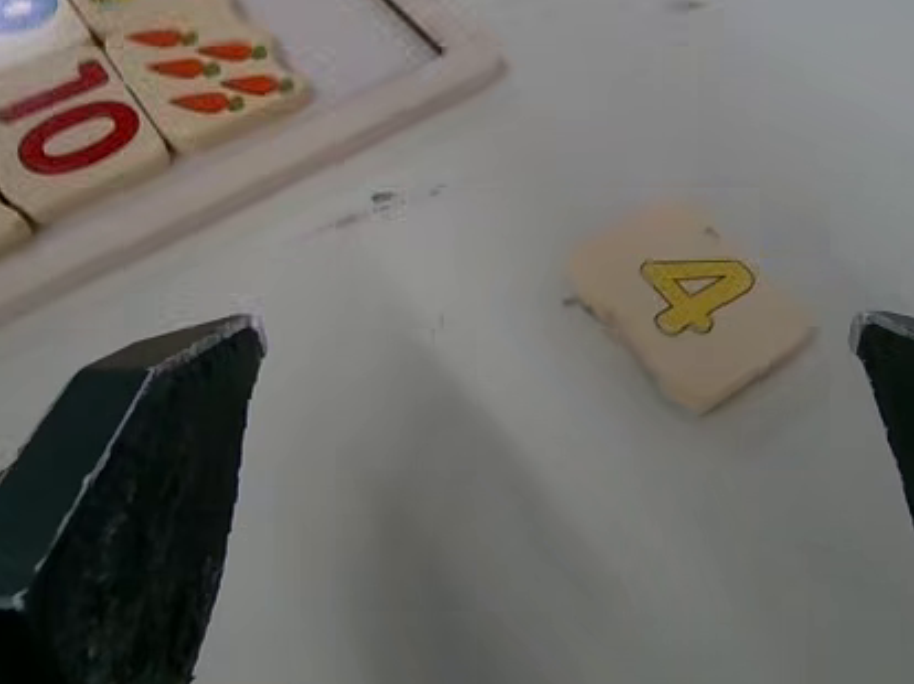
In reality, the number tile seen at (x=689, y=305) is 0.035 meters wide.
